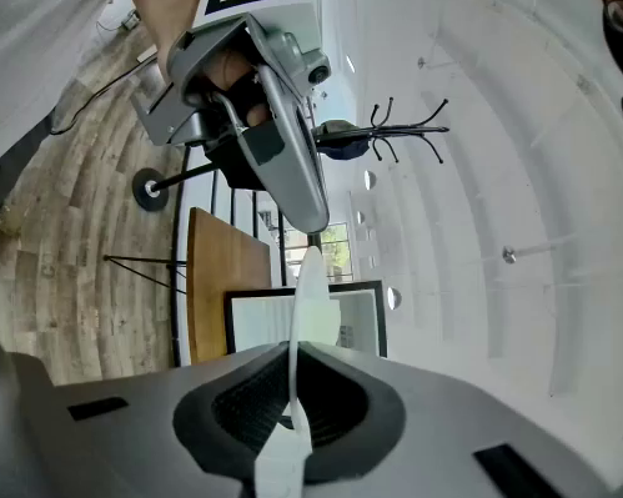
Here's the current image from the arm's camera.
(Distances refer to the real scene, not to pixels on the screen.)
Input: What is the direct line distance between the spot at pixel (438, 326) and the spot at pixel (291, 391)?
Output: About 5.02 metres, straight-line.
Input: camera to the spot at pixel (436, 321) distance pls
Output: Estimated at 3.80 metres.
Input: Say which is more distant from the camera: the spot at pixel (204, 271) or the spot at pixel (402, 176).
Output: The more distant is the spot at pixel (402, 176).
